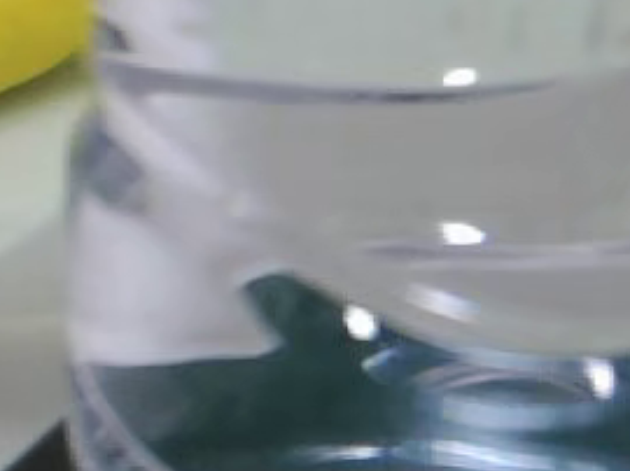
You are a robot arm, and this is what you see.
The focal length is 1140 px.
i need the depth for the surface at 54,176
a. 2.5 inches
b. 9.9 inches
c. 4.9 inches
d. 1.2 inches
b
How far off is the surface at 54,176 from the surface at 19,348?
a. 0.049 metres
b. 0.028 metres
a
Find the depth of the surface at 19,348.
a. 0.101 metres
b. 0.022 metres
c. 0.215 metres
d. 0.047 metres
c
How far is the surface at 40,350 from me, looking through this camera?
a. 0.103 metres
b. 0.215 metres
b
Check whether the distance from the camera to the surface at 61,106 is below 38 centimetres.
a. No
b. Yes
b
